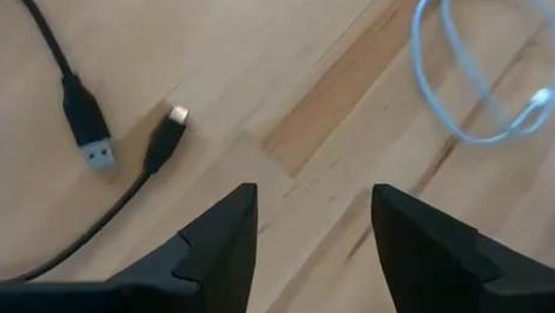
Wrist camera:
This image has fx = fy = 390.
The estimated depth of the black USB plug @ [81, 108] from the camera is 18.1 cm.
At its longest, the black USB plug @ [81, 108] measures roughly 4.7 cm.
